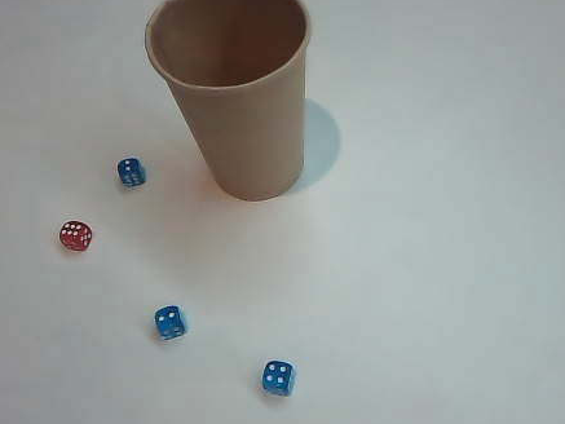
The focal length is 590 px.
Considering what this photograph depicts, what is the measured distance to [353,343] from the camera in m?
0.27

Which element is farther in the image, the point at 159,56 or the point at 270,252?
the point at 270,252

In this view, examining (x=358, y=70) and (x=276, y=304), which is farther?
(x=358, y=70)

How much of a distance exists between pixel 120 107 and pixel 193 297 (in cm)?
15.0

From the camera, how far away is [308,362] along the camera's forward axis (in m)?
0.27

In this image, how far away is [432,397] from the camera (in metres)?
0.25

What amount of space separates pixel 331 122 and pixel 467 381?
0.551 feet

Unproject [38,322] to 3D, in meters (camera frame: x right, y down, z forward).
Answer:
(-0.121, 0.055, 0.296)

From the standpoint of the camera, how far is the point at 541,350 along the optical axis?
0.26 meters

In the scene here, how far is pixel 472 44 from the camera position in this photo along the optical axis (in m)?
0.38

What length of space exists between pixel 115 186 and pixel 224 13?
11.7 centimetres

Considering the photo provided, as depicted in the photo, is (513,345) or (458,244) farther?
(458,244)

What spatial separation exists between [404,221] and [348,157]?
0.174 feet

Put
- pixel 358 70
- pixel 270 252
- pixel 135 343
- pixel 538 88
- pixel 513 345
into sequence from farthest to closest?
pixel 358 70
pixel 538 88
pixel 270 252
pixel 135 343
pixel 513 345

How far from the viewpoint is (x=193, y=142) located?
0.35 meters

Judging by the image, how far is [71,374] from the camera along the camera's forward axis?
27.7 centimetres

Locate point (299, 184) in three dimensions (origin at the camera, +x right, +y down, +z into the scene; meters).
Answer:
(0.009, -0.015, 0.327)

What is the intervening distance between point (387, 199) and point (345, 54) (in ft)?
0.39

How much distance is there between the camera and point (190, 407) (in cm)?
26.2

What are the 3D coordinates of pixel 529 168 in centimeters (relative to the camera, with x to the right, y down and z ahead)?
(13.3, -2.3, 31.5)

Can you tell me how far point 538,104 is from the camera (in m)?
0.34

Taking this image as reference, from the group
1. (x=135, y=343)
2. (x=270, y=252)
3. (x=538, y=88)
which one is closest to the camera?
(x=135, y=343)

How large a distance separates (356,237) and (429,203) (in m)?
0.04
